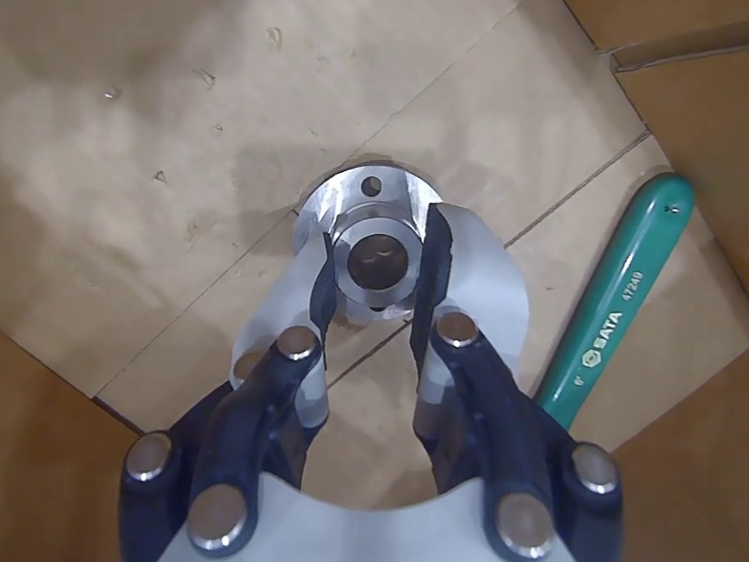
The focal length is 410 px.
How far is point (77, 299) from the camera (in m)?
0.14
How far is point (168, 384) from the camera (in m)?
0.15
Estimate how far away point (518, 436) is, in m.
0.07
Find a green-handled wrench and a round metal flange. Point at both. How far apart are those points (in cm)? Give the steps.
Green-handled wrench: pixel (646, 236), depth ≈ 14.0 cm
Round metal flange: pixel (371, 208), depth ≈ 13.4 cm
Offset in the image plane ≈ 9.7 cm
Depth offset = 14.0 - 13.4 = 0.6 cm
Distance = sqrt(offset in the image plane^2 + depth offset^2) = sqrt(9.7^2 + 0.6^2) = 9.7 cm
